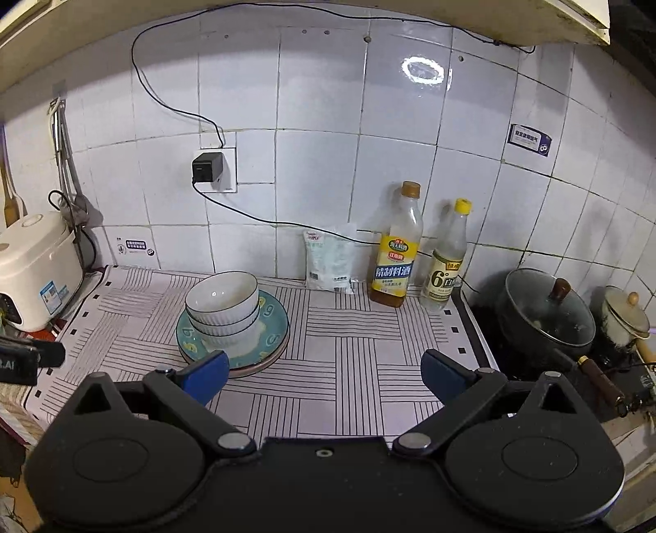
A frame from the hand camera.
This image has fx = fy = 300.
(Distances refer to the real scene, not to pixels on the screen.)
The distance from the spot at pixel x=479, y=193 to the spot at pixel x=463, y=136 is 13.1 centimeters.
The distance from the spot at pixel x=341, y=477 to the spot at pixel x=354, y=171 is 55.9 centimeters.
The distance from the spot at pixel x=308, y=404 to the spot at pixel x=370, y=111 is 49.9 centimeters.
The spot at pixel x=308, y=404 is at a depth of 44.2 centimeters.
From the viewpoint of this photo, the spot at pixel x=266, y=339 is 51.1 centimeters away.
